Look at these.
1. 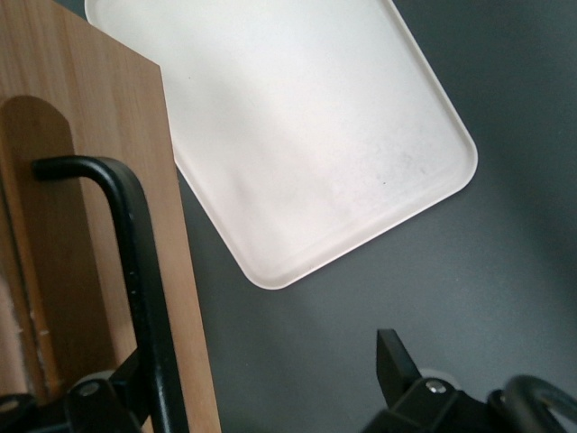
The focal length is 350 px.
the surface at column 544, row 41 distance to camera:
317 millimeters
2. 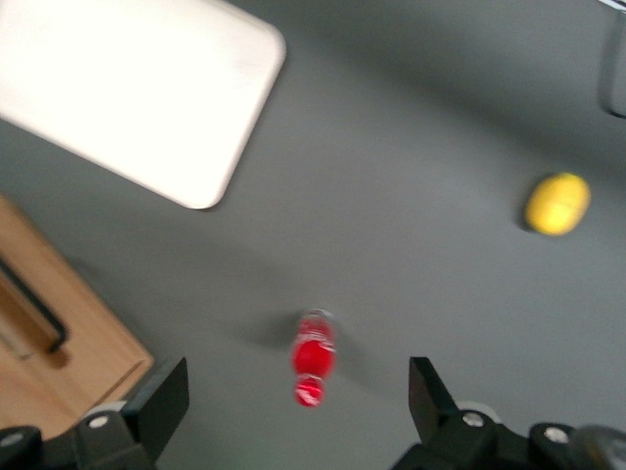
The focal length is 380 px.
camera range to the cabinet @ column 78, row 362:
473 millimeters
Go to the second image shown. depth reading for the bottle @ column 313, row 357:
451 millimeters
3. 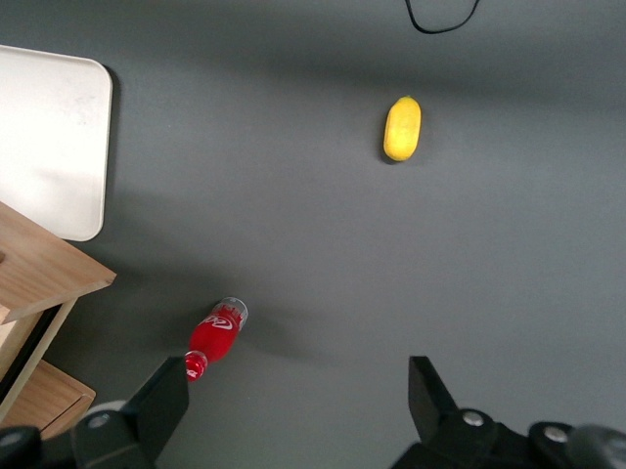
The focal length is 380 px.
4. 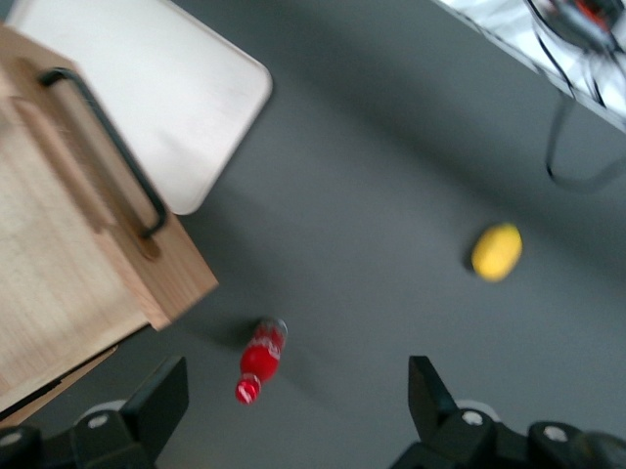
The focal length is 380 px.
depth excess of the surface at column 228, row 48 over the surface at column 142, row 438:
458 millimeters
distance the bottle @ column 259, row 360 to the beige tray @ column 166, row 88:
430 millimeters
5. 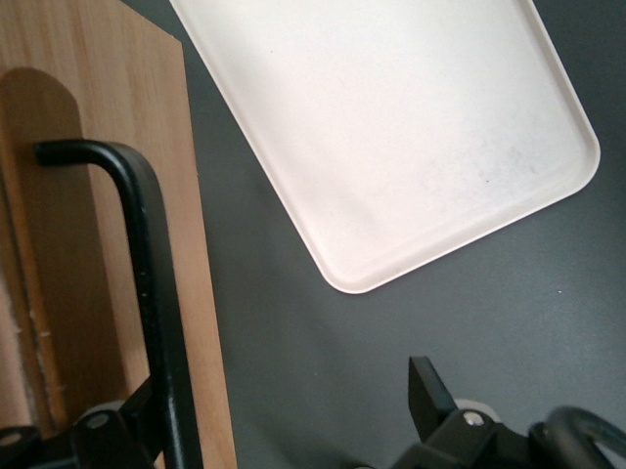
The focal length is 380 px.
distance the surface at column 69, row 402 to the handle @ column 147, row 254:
56 millimeters
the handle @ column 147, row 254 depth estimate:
109 millimeters
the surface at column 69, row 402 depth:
117 millimeters
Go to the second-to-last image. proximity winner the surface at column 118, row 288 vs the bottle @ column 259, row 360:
the surface at column 118, row 288
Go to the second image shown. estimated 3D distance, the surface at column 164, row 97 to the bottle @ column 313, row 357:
404 millimeters
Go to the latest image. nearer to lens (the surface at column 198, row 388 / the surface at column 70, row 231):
the surface at column 70, row 231
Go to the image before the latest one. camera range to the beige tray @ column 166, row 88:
577 millimeters
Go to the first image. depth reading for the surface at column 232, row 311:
407 millimeters
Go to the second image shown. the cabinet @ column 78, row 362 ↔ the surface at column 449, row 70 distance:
618 millimeters
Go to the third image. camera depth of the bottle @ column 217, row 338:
474 millimeters
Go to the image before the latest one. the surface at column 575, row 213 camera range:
589 millimeters
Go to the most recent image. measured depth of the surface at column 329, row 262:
384 millimeters
